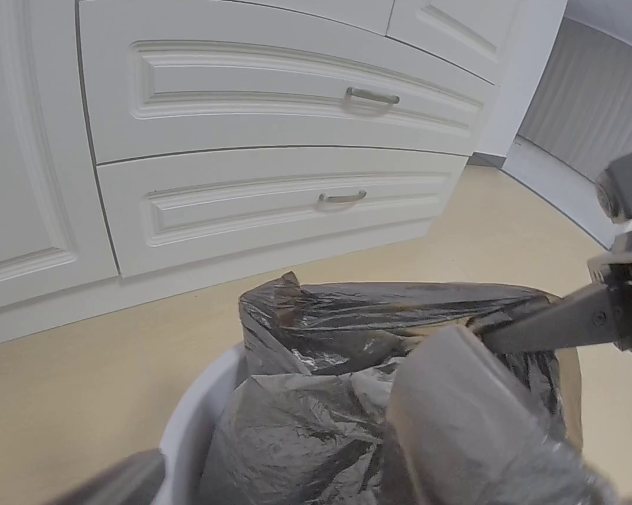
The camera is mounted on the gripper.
### How far would I have to move to get from the point at (x=478, y=52) to the point at (x=440, y=230) in a straight line, in centimetres? No need to be exact. Digits only.
55

### Give me the depth of the point at (x=478, y=52). Answer in centimetres. No need to be exact. Digits only.
53

### How much farther off is the point at (x=315, y=136) than the point at (x=232, y=105), in centimetres? No need to be exact. Digits only.
10

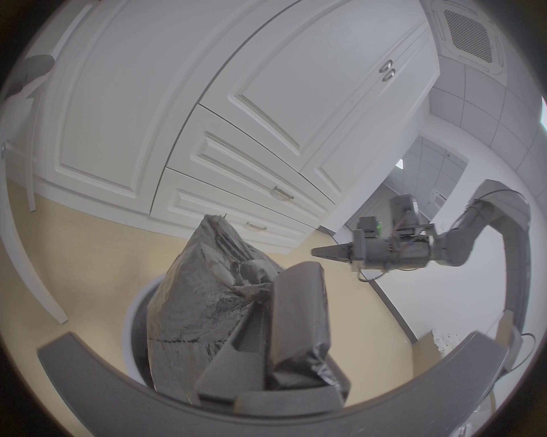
### How far would I have to move to get from the point at (x=314, y=96) to the point at (x=281, y=221) in a straight line, in centimetres? No need to be exact. Digits only.
52

### Give me the depth of the point at (x=155, y=142). Answer in centimetres. No need to be exact. Digits only.
28

### How much farther off is the point at (x=332, y=156) than the point at (x=314, y=96), in centimetres? No need to be exact. Digits only.
19

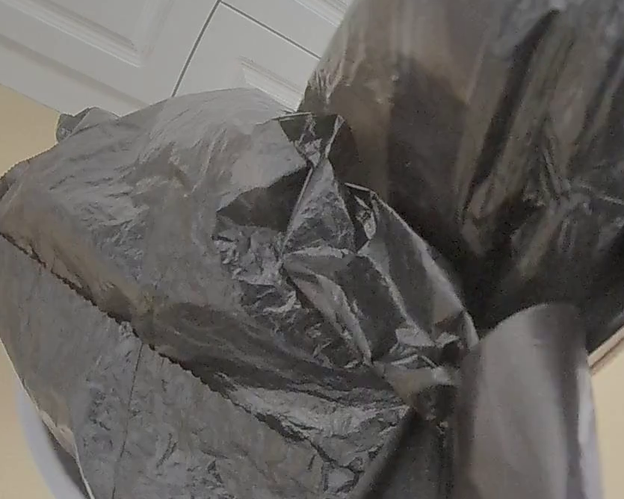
### How far would I have to move to get from the point at (x=285, y=29) to the point at (x=204, y=12) in a straight line, in centimetres? No need to be exact. Digits only.
10

### Give me the depth of the point at (x=300, y=15). Answer in centimetres. No need to be exact. Digits only.
42

